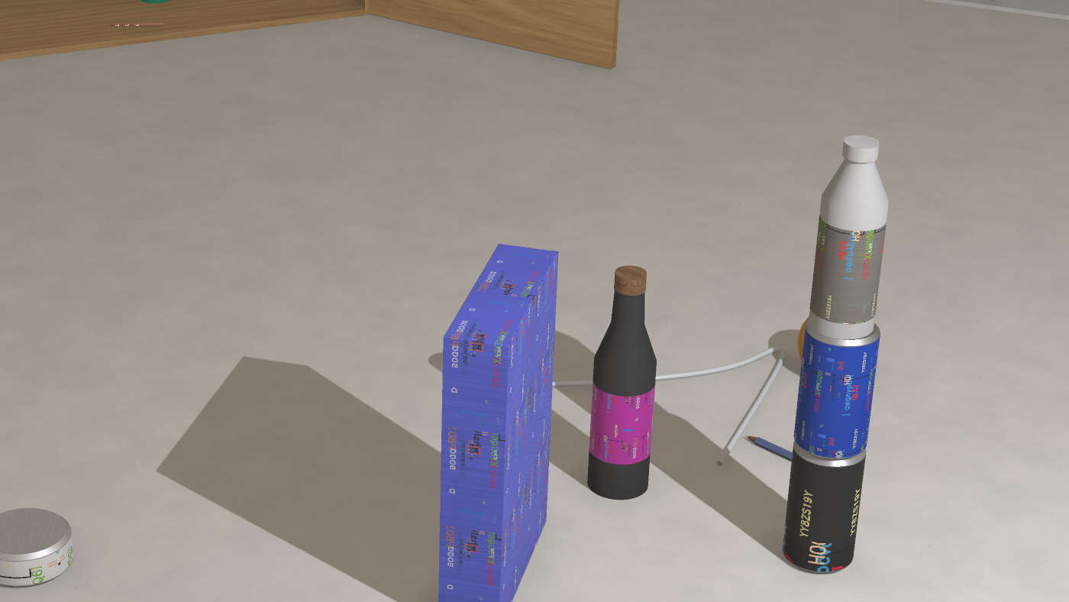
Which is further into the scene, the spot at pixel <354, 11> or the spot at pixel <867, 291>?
The spot at pixel <354, 11> is further.
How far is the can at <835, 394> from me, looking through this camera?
1.87 m from the camera.
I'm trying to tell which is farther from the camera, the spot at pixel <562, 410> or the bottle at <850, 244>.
Farther: the spot at pixel <562, 410>
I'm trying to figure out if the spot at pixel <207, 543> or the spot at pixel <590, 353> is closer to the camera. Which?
The spot at pixel <207, 543> is closer.
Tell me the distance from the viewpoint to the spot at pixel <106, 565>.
The camera is 1.93 m from the spot at pixel <106, 565>.
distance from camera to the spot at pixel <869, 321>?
That's 1.85 m.
